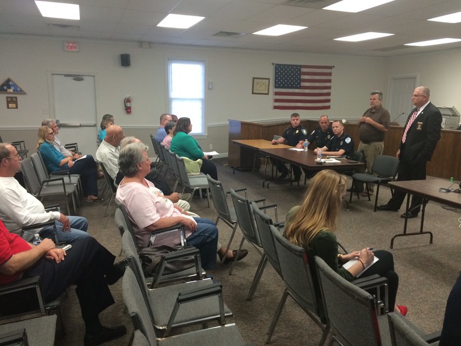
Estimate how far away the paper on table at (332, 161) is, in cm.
523.4
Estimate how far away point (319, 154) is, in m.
5.395
